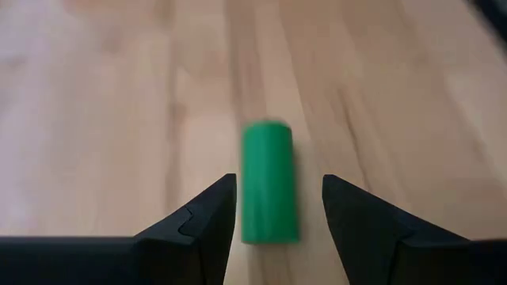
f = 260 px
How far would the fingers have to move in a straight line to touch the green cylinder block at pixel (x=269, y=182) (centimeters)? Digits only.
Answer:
2.2
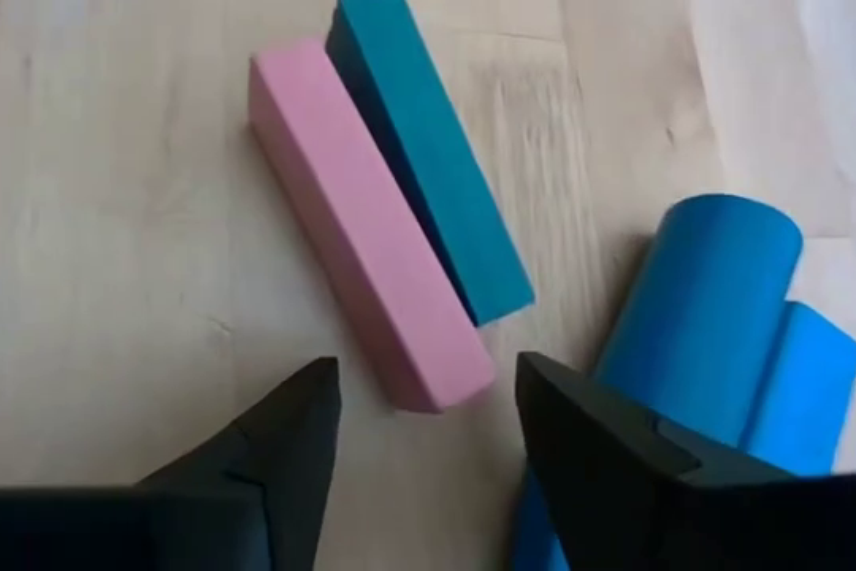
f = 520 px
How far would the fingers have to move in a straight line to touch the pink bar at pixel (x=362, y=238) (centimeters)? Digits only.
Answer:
3.5
